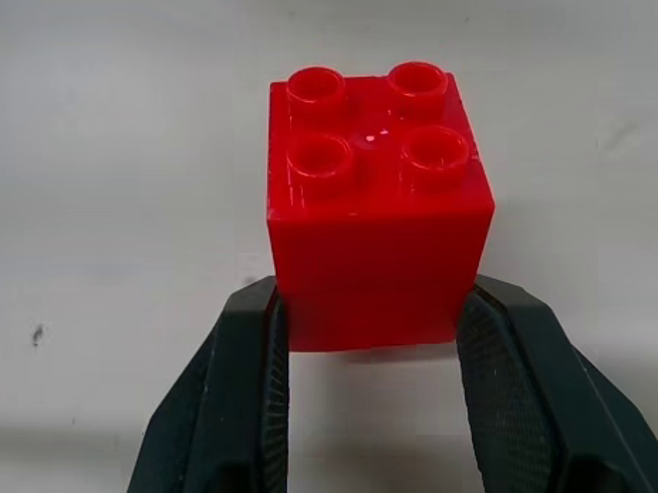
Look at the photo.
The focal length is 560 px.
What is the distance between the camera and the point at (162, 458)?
Looks like 0.061m.
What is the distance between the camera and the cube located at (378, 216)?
Looks like 0.076m.
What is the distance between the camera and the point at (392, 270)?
Looks like 0.083m.
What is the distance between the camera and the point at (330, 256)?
Looks like 0.080m.
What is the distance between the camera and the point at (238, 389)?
Looks like 0.066m.
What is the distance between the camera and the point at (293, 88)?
Looks like 0.084m.
